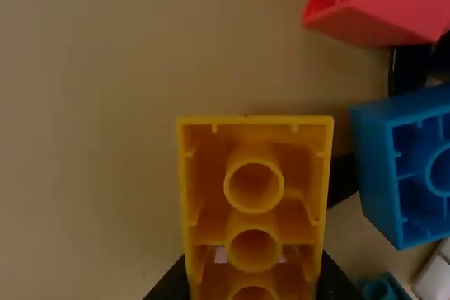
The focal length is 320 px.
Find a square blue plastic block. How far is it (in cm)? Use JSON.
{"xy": [432, 145], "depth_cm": 7.7}
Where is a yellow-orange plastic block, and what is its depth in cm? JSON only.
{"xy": [255, 172], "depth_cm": 8.1}
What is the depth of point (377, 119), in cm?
7.5
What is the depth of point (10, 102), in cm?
8.7
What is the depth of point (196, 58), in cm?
9.0
